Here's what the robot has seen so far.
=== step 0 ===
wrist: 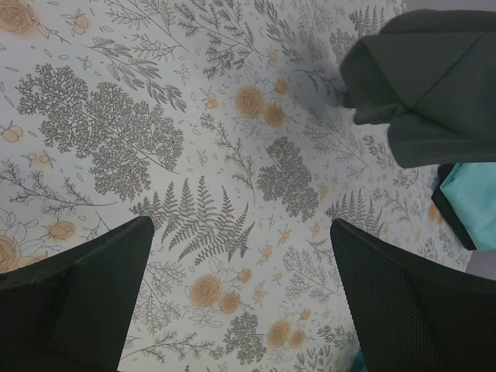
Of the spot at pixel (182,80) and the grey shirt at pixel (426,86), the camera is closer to the grey shirt at pixel (426,86).
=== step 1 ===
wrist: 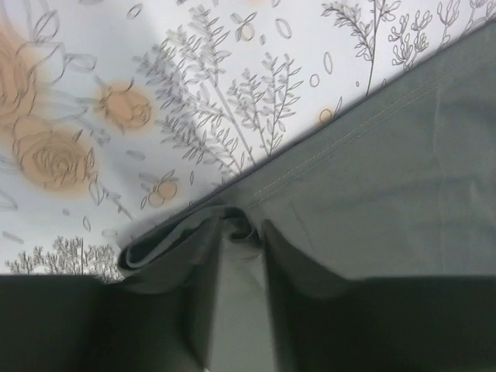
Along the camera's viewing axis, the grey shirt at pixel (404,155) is 0.210 m out.
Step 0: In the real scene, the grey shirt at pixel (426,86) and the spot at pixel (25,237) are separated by 0.373 m, point to point.
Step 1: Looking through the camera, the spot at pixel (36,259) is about 0.149 m away.
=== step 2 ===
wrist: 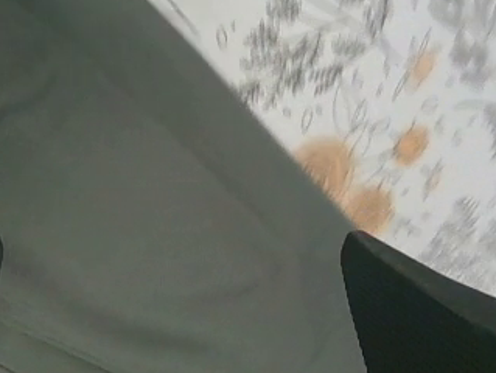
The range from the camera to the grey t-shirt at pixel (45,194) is 0.211 m.
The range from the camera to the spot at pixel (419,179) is 0.314 m.
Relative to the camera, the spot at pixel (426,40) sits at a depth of 0.279 m.
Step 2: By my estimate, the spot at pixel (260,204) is 0.266 m from the camera.
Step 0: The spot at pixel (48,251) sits 0.277 m from the camera.
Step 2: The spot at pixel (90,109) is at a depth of 0.207 m.
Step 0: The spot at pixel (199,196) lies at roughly 0.352 m from the camera.
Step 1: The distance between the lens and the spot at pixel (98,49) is 0.122 m.
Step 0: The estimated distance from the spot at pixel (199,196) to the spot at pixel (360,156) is 0.288 m.
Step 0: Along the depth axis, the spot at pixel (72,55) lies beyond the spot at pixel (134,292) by 0.144 m.
